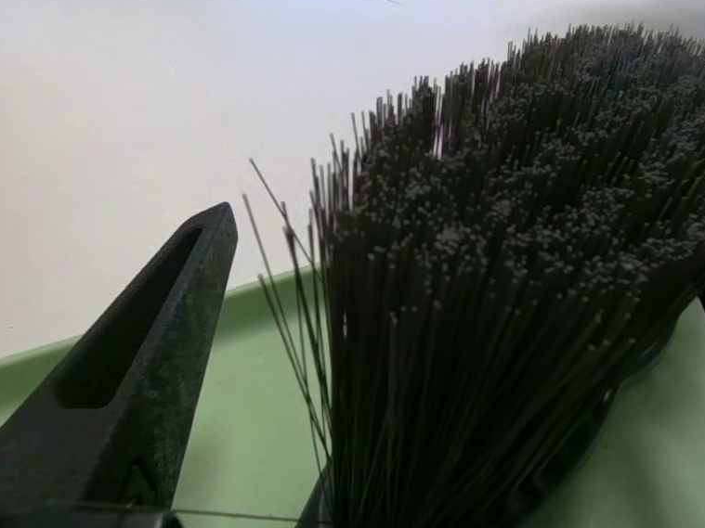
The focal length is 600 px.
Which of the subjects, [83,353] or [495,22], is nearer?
[83,353]

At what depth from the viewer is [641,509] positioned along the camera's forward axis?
0.419 ft

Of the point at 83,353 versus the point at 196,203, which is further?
the point at 196,203

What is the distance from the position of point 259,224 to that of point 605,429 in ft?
0.419

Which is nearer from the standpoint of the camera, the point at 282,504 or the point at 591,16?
the point at 282,504

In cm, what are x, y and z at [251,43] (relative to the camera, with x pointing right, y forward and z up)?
(-5.1, 30.7, 11.3)

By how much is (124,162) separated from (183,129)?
0.092 ft

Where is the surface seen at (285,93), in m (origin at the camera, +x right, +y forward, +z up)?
(-0.029, 0.269, 0.077)

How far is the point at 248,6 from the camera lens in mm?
339

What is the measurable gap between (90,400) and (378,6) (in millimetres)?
294

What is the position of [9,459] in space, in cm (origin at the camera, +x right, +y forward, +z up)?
(-3.8, 7.2, -2.2)

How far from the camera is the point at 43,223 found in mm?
221

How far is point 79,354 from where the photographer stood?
0.087m

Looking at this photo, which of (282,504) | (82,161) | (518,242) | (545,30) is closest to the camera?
(518,242)

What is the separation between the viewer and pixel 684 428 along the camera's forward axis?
139 mm

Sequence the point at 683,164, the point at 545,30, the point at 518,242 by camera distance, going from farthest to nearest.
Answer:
the point at 545,30, the point at 683,164, the point at 518,242

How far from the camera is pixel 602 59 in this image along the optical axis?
0.123 m

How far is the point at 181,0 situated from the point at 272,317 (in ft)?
0.837

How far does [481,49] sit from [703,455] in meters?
0.213

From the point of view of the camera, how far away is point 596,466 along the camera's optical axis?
0.135m

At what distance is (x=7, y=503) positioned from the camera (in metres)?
0.067

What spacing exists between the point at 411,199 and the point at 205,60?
252 mm

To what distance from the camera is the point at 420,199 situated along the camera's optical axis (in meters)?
0.075
